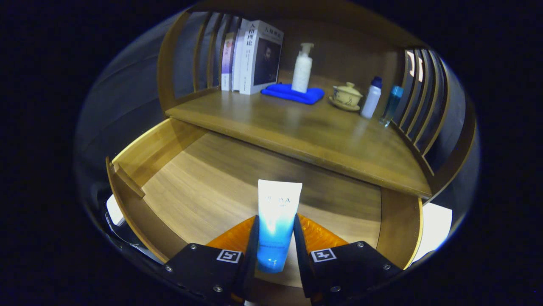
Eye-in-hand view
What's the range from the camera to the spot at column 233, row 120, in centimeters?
19.8 cm
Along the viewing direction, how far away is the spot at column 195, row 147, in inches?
11.9 in
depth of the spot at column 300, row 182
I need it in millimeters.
252 mm
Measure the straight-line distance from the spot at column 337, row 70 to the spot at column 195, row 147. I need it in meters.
0.495 m
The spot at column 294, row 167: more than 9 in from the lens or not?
Yes
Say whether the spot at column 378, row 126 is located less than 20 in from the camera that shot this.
Yes
